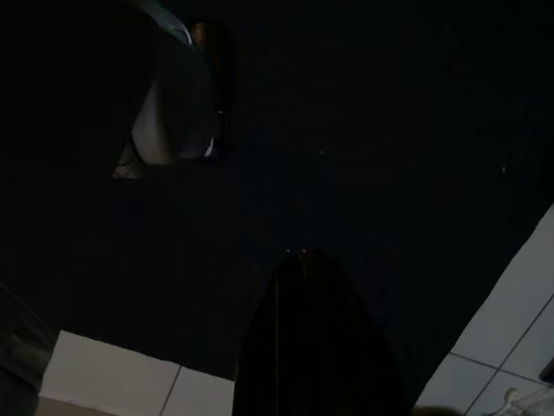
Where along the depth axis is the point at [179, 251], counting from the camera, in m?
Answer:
0.714 metres.
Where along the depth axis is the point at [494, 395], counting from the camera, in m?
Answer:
0.896 metres.
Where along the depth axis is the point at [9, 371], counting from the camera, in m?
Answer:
0.117 metres.
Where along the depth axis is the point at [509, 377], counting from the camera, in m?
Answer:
0.876 metres.
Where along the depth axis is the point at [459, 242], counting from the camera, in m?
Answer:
0.709 metres.
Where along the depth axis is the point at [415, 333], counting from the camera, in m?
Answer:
0.794 metres.
